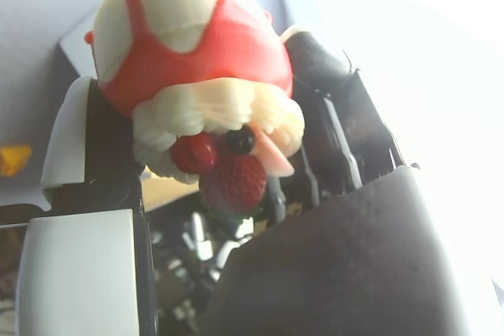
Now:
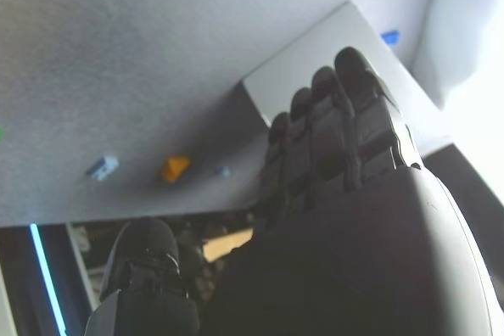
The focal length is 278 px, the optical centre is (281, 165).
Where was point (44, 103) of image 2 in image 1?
out of view
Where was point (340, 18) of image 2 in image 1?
out of view
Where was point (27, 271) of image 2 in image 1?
out of view
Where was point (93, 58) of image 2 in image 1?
out of view
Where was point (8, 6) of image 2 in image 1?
out of view
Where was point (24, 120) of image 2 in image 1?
out of view
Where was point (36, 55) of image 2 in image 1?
out of view
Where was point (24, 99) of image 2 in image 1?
out of view
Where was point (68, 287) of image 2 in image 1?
out of view
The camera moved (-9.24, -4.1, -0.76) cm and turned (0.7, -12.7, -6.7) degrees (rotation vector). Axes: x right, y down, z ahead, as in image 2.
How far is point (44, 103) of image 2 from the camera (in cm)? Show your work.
In image 1: out of view, so can't triangulate
Depth ≈ 22.0 cm
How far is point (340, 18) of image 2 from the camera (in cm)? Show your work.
In image 1: out of view, so can't triangulate
Depth ≈ 28.5 cm
